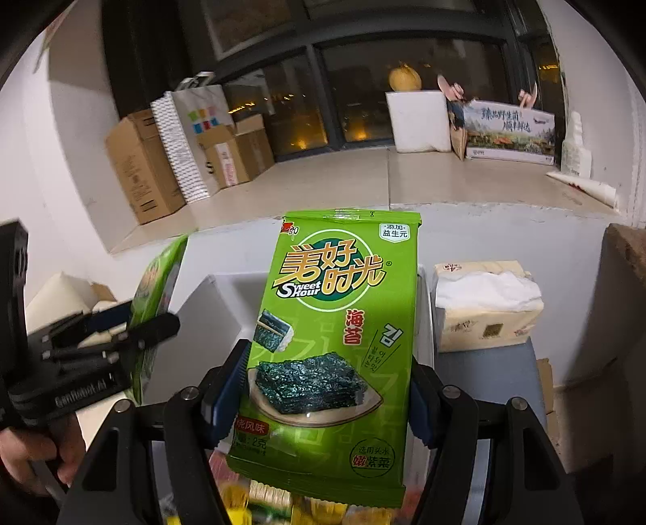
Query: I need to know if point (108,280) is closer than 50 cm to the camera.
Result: No.
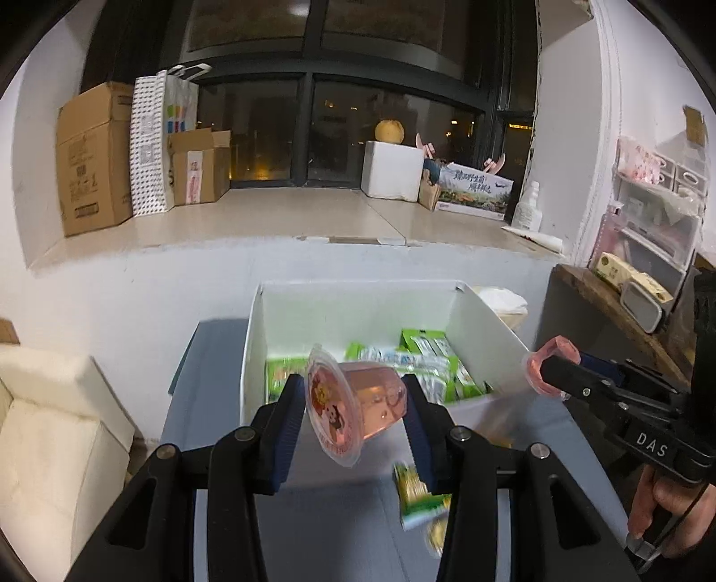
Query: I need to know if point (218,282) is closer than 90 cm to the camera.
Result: Yes.
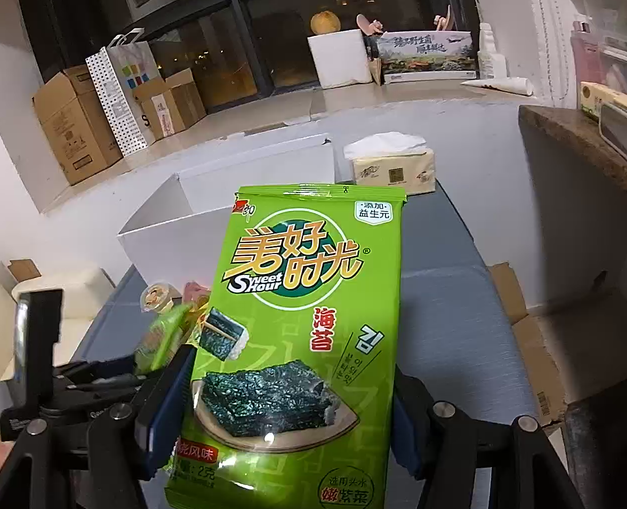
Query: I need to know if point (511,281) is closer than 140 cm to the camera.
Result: Yes.
